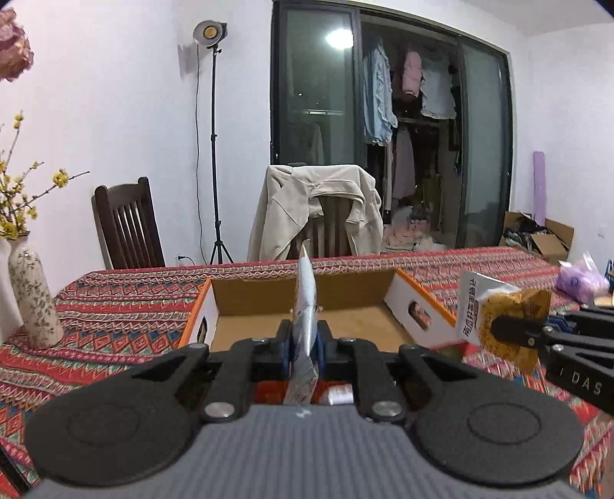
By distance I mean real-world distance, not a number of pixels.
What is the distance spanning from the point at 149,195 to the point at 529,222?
121.24 inches

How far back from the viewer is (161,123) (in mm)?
1211

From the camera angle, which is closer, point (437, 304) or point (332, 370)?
point (332, 370)

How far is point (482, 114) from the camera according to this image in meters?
2.105

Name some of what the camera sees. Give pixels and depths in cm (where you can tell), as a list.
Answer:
- open orange cardboard box [422, 299]: 40.2 cm
- jacket [319, 207]: 126.1 cm
- vase [33, 296]
- cookie packet [495, 311]
- silver-white snack packet [305, 303]
- purple bag [583, 276]

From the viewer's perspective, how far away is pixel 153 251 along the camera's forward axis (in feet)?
3.578

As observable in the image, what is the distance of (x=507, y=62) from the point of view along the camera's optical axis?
1.866 metres

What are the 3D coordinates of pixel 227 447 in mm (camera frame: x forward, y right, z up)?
(46, -15, -38)

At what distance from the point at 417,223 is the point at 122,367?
160.04 inches

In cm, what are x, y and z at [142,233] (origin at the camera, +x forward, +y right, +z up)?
(101.6, -64.8, 8.7)

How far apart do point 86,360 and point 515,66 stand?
3.602 meters

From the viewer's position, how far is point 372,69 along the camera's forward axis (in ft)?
7.526

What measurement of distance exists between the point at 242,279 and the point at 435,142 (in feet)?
13.320

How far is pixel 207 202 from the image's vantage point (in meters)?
1.785

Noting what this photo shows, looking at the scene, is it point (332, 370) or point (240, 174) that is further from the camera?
point (240, 174)

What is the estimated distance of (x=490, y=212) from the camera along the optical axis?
247.3cm

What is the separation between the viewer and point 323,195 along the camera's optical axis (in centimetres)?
127.4

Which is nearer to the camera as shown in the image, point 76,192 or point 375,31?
point 76,192
